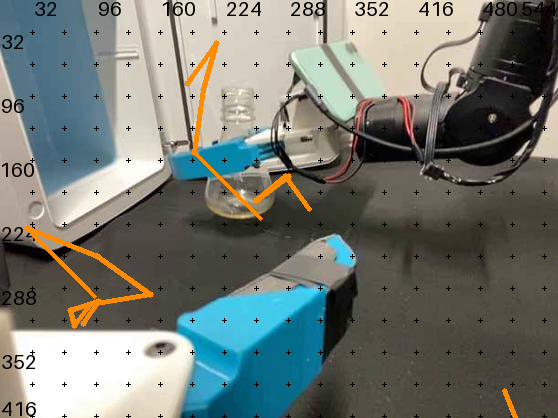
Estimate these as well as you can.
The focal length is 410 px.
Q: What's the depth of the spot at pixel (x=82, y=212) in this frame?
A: 48.7 cm
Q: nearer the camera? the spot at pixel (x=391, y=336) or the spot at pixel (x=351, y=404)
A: the spot at pixel (x=351, y=404)
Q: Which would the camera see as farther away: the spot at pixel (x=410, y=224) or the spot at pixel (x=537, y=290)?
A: the spot at pixel (x=410, y=224)
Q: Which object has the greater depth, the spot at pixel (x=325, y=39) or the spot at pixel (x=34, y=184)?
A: the spot at pixel (x=325, y=39)
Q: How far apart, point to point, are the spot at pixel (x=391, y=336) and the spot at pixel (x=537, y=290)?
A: 14.5 cm
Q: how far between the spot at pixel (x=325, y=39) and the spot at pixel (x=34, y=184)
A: 41.5 cm
